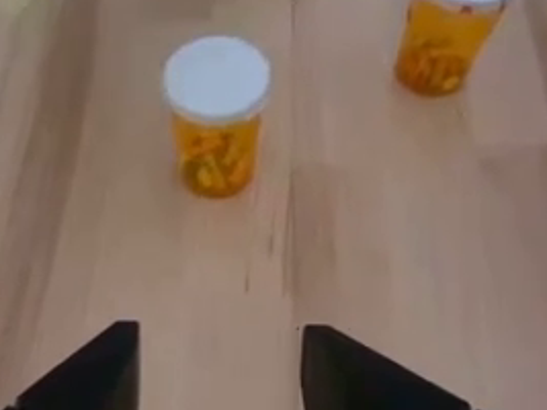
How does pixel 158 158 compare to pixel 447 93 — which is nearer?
pixel 158 158

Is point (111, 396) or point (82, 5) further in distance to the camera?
point (82, 5)

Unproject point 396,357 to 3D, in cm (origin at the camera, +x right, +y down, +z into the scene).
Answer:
(5.2, 6.6, 29.3)

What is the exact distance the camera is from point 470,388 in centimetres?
28.8

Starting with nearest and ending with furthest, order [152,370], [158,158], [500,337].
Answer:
[152,370] → [500,337] → [158,158]

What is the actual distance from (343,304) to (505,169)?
115 millimetres

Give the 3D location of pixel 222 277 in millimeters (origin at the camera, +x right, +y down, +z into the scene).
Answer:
(-25, 34, 307)

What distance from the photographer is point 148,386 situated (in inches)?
10.84

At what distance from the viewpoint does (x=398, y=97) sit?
0.376 metres

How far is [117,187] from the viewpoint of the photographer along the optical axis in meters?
0.330

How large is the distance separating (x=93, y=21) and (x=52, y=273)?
17.1 centimetres

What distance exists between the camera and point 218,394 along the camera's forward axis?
0.908 ft

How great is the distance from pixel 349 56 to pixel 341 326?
166 mm

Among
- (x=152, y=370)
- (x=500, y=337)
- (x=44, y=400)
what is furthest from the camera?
(x=500, y=337)

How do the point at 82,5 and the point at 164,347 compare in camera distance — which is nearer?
the point at 164,347

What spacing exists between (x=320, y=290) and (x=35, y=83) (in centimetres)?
19.7

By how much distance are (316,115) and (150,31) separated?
11.3 centimetres

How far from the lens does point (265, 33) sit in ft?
1.302

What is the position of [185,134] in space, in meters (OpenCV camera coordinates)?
(-0.040, -0.031, 0.294)

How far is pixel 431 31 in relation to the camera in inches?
13.60

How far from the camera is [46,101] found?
1.173 ft

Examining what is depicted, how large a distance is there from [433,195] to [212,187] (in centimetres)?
10.9

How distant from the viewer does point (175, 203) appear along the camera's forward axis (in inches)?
12.88
